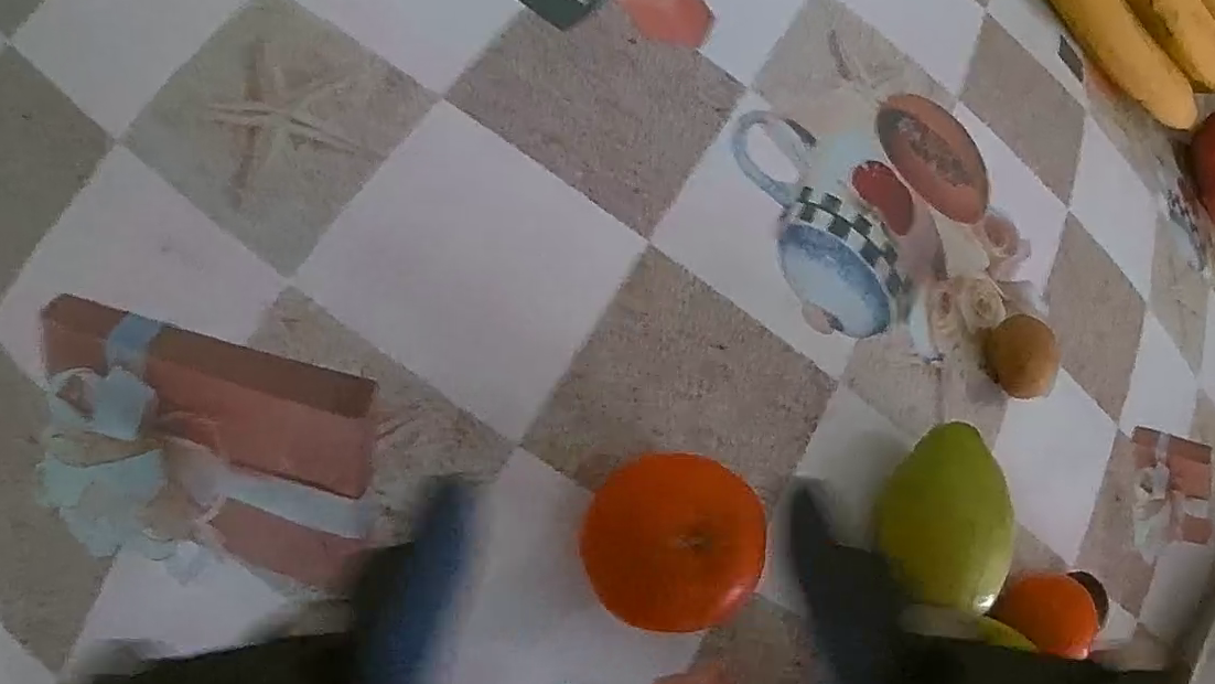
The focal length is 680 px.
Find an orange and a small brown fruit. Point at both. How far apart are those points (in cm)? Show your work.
Orange: pixel (670, 532), depth: about 13.0 cm
Small brown fruit: pixel (1020, 348), depth: about 18.1 cm
Offset in the image plane: about 11.7 cm
Depth offset = 18.1 - 13.0 = 5.1 cm
Total distance = sqrt(offset in the image plane^2 + depth offset^2) = sqrt(11.7^2 + 5.1^2) = 12.8 cm
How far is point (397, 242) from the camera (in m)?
0.15
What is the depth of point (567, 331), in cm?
16.0
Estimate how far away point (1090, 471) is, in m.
0.20
